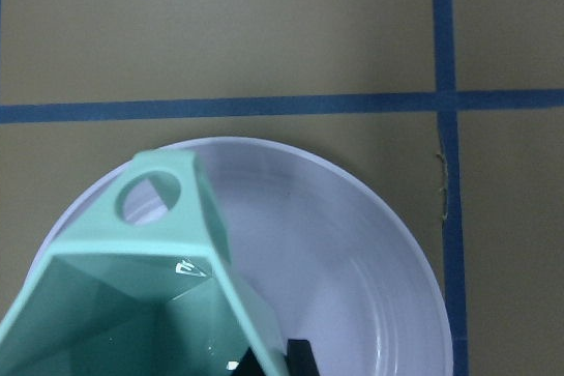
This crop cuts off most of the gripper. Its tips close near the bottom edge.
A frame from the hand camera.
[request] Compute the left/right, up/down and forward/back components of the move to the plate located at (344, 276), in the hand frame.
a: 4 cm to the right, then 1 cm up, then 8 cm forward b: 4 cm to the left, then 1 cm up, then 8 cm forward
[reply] a
